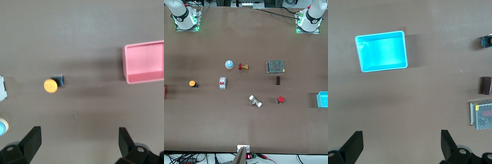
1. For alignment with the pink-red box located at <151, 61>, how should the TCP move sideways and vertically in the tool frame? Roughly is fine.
8 inches right; 4 inches up
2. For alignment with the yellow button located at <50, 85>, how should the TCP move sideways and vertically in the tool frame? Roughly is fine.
4 inches left; 1 inch up
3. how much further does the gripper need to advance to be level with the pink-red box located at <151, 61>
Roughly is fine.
11 inches
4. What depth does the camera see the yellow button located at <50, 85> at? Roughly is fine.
15 inches
